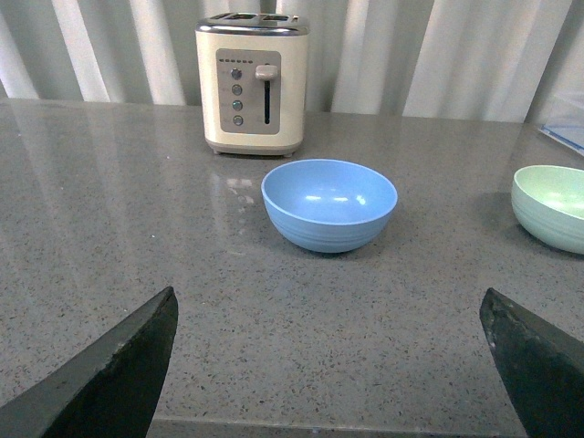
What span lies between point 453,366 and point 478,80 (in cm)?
68.8

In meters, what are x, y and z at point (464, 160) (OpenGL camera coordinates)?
(0.280, 0.105, -0.590)

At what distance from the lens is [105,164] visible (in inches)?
20.64

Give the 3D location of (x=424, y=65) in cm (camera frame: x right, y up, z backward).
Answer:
(26.8, 32.1, -72.8)

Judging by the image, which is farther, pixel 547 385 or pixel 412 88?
pixel 412 88

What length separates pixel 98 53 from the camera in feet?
2.385

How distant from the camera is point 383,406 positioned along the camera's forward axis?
0.753ft

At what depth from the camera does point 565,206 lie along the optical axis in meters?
0.433

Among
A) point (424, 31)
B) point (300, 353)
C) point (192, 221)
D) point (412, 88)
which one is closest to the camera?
point (300, 353)

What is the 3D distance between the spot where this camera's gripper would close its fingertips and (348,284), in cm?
23.0

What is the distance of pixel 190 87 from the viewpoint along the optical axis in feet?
2.538

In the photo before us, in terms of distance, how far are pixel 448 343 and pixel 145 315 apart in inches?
9.91

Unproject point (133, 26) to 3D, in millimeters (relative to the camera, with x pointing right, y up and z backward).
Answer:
(-314, 394, -716)

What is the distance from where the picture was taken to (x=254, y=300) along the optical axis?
0.999 feet

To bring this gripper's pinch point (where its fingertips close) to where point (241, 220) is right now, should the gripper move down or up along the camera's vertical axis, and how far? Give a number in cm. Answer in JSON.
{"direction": "up", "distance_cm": 2.6}

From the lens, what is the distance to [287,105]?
0.499 m

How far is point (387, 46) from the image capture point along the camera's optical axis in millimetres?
710

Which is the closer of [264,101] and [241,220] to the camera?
[241,220]

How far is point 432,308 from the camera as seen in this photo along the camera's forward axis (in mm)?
303

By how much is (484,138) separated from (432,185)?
28.2 cm

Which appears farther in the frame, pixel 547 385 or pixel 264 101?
pixel 264 101

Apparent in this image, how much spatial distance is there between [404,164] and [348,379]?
1.297 feet

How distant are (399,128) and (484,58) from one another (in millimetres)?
224

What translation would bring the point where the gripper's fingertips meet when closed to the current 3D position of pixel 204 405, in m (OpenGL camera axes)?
(-0.063, -0.092, -0.126)

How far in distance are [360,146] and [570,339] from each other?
573mm

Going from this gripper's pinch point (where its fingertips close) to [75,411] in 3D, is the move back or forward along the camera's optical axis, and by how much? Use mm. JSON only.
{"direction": "back", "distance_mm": 41}

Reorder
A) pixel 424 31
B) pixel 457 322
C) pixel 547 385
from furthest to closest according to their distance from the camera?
pixel 424 31 → pixel 457 322 → pixel 547 385
